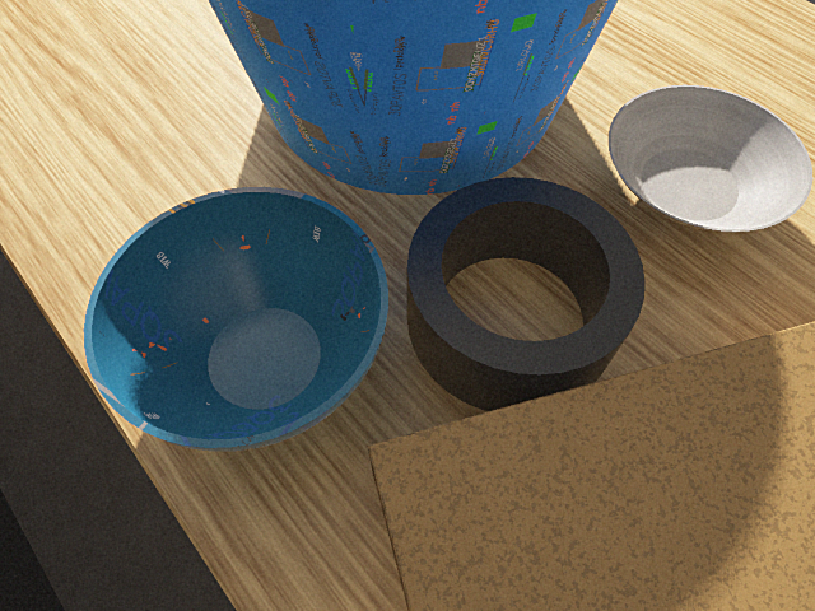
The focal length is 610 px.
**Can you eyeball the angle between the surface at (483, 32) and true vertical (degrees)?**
10°.

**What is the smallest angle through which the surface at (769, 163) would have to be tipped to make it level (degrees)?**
44°.

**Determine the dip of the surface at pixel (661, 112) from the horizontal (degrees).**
45°.

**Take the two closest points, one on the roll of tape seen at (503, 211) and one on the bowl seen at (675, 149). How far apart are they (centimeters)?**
3 centimetres.

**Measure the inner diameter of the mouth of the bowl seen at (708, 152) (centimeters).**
11 centimetres.

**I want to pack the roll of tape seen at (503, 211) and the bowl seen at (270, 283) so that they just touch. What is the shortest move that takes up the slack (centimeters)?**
1 centimetre.

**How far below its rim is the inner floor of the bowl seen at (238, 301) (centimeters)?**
5 centimetres.

